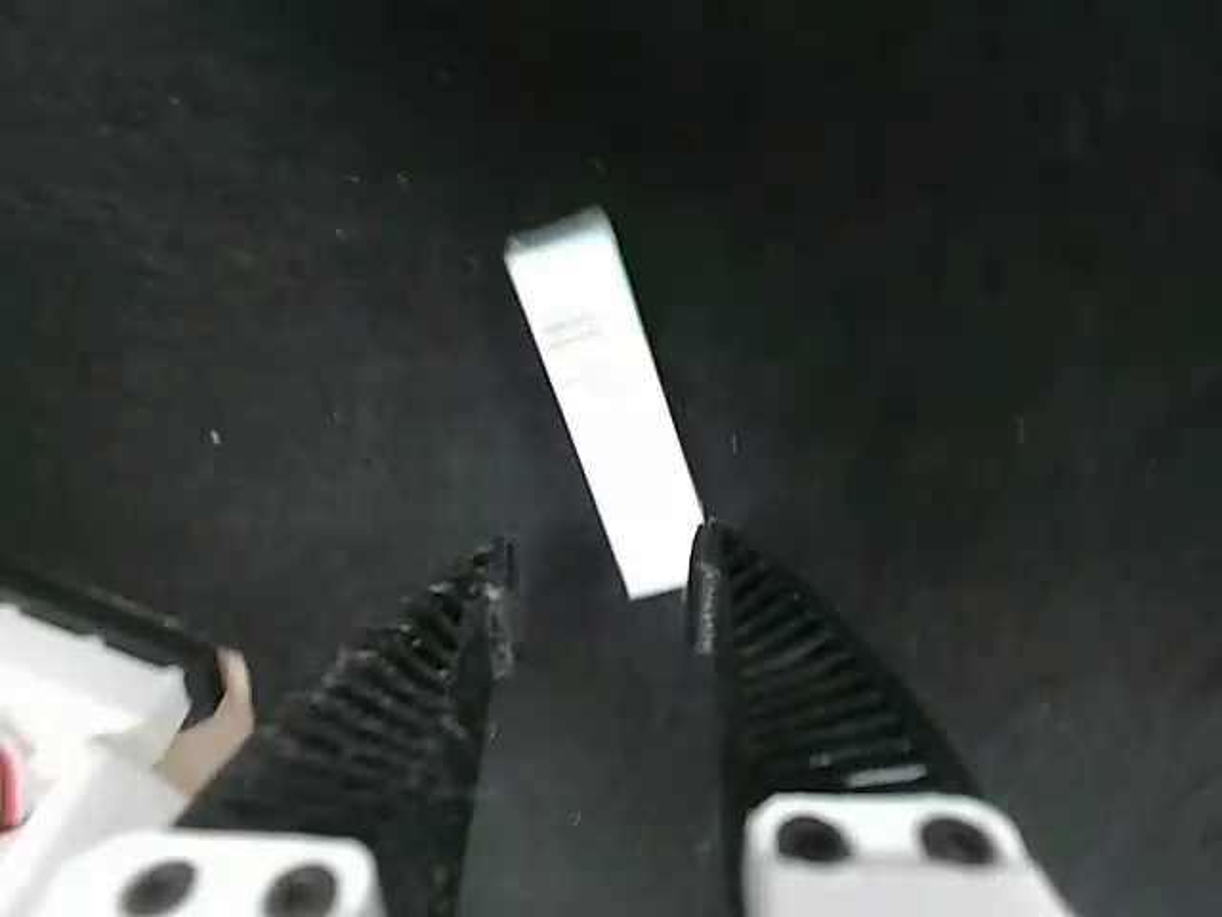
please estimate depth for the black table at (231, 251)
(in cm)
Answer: 13.3 cm
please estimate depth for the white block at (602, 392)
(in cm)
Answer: 14.1 cm
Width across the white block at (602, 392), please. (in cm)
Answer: 1.7 cm
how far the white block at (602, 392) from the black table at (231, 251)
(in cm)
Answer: 6.1 cm
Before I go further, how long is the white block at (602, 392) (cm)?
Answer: 6.8 cm
